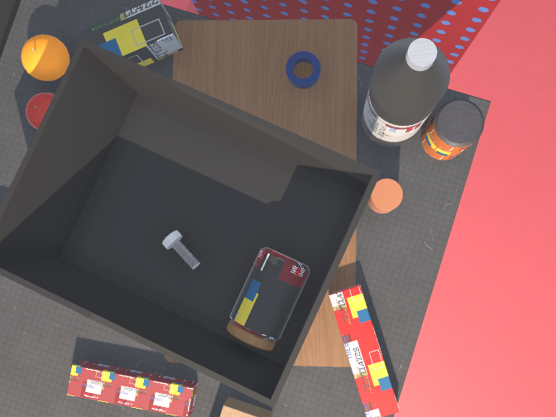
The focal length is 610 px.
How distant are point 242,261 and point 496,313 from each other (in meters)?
1.146

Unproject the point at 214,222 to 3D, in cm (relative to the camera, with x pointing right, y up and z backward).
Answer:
(-9.7, -2.1, -94.4)

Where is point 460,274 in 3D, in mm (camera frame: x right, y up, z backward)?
(548, -198, -1827)

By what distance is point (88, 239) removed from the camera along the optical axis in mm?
957

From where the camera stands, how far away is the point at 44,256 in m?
0.904

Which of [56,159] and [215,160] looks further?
[215,160]

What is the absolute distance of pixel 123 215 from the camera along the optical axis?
95.6 cm

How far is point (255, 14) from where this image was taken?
1.759 m

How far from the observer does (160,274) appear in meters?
0.945

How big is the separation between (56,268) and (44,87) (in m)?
0.306

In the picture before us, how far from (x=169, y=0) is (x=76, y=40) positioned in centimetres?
105.3

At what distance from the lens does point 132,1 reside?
38.76 inches

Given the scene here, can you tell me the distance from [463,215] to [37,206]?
4.422ft

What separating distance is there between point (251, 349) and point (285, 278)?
14.6 centimetres

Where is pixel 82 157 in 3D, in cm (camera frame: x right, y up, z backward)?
(-28.0, 7.3, -88.2)

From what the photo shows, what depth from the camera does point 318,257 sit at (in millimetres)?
928

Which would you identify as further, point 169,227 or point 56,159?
point 169,227

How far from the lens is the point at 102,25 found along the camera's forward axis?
0.912 meters

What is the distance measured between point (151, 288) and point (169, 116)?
0.882ft

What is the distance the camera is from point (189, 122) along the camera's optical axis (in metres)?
0.959
